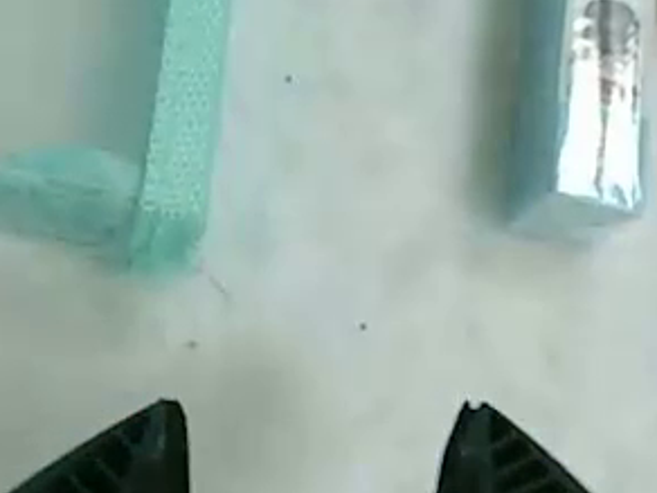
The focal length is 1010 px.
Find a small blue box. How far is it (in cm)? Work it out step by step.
Pixel: (583, 129)
Opposite edges: (522, 53), (645, 64)
Size in pixels = √((645 - 522)² + (64 - 53)²) = 123 px
Physical size ≈ 2.5 cm
Distance = focal length · physical size / size in pixels = 1010 · 2.5 / 123 = 20.5 cm
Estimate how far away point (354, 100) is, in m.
0.206
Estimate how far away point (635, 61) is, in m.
0.197
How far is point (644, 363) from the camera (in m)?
0.202
